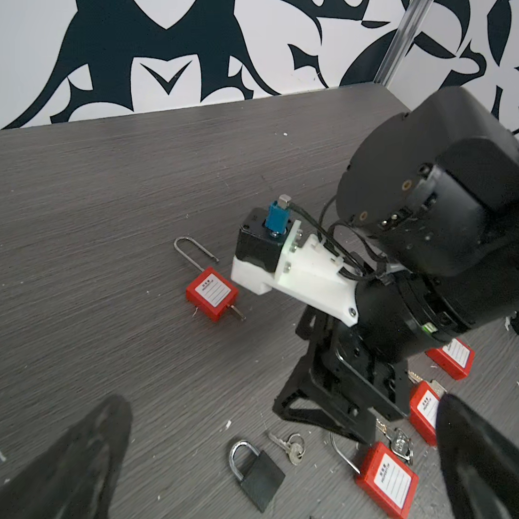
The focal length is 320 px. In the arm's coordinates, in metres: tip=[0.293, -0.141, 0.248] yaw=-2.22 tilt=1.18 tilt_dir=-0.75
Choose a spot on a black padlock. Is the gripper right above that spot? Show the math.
Black padlock: at (261, 481)
Spot straight below the gripper: (210, 486)
Error right in the picture ≈ 0.043 m
Error up in the picture ≈ 0.003 m
Picture right, in the arm's axes = (cos(yaw), sin(yaw)) = (cos(-2.22), sin(-2.22)) = (-0.605, -0.797)
Picture up, in the arm's axes = (-sin(yaw), cos(yaw)) = (0.797, -0.605)
Move = error right × picture right + error up × picture up = 0.043 × (-0.605, -0.797) + 0.003 × (0.797, -0.605) = (-0.024, -0.036) m
Target = tip + move = (0.293, -0.141) + (-0.024, -0.036) = (0.269, -0.177) m
Distance to move = √((-0.024)² + (-0.036)²) = 0.043 m
Lined up (within 0.02 m)? 0.043 ≥ 0.02, so no
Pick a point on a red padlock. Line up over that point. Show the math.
Red padlock: at (387, 479)
Spot straight below the gripper: (210, 486)
Error right in the picture ≈ 0.160 m
Error up in the picture ≈ 0.005 m
Picture right, in the arm's axes = (cos(yaw), sin(yaw)) = (cos(-2.22), sin(-2.22)) = (-0.605, -0.797)
Picture up, in the arm's axes = (-sin(yaw), cos(yaw)) = (0.797, -0.605)
Move = error right × picture right + error up × picture up = 0.160 × (-0.605, -0.797) + 0.005 × (0.797, -0.605) = (-0.093, -0.131) m
Target = tip + move = (0.293, -0.141) + (-0.093, -0.131) = (0.200, -0.272) m
Distance to move = √((-0.093)² + (-0.131)²) = 0.161 m
Already lined up (within 0.02 m)? 0.161 ≥ 0.02, so no
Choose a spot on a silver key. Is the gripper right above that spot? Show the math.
Silver key: at (292, 448)
Spot straight below the gripper: (210, 486)
Error right in the picture ≈ 0.075 m
Error up in the picture ≈ 0.028 m
Picture right, in the arm's axes = (cos(yaw), sin(yaw)) = (cos(-2.22), sin(-2.22)) = (-0.605, -0.797)
Picture up, in the arm's axes = (-sin(yaw), cos(yaw)) = (0.797, -0.605)
Move = error right × picture right + error up × picture up = 0.075 × (-0.605, -0.797) + 0.028 × (0.797, -0.605) = (-0.023, -0.077) m
Target = tip + move = (0.293, -0.141) + (-0.023, -0.077) = (0.270, -0.218) m
Distance to move = √((-0.023)² + (-0.077)²) = 0.080 m
Lined up (within 0.02 m)? 0.080 ≥ 0.02, so no
